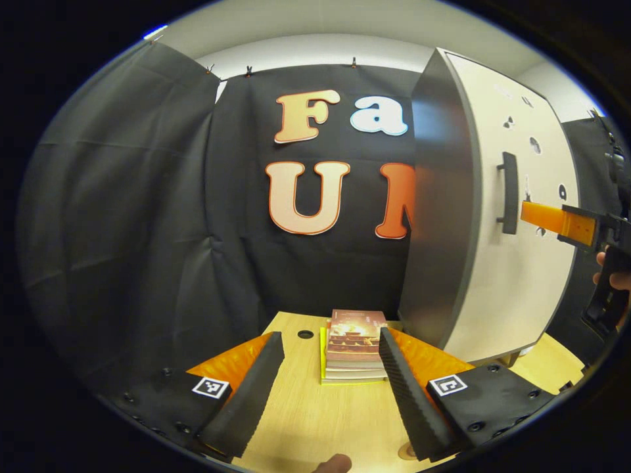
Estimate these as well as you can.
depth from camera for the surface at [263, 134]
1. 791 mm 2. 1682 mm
1
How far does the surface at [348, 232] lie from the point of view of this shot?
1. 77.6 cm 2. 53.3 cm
1
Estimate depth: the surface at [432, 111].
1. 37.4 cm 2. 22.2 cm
1
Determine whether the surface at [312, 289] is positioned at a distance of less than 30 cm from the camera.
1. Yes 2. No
2
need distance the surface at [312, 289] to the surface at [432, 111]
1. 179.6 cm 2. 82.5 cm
2
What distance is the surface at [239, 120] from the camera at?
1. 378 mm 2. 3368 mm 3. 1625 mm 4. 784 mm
4
